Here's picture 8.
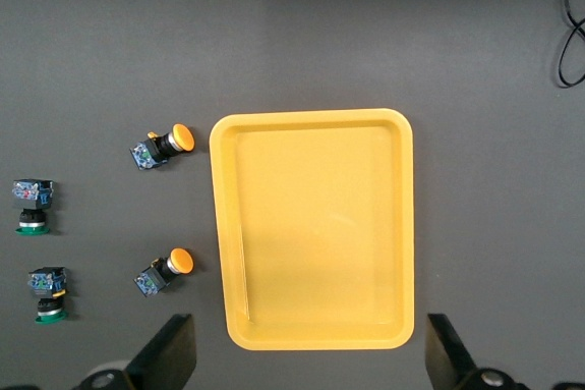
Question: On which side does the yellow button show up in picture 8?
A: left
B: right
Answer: A: left

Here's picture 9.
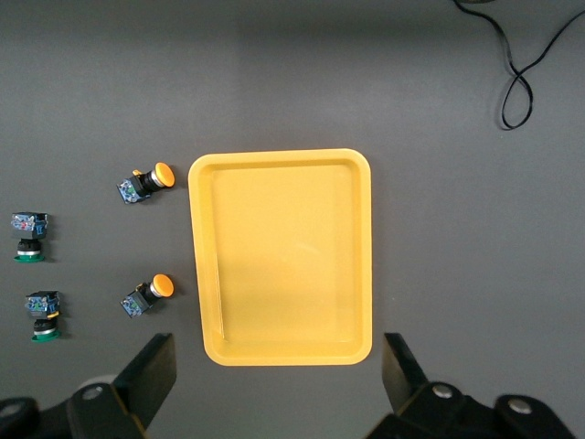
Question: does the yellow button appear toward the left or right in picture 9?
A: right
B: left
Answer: B: left

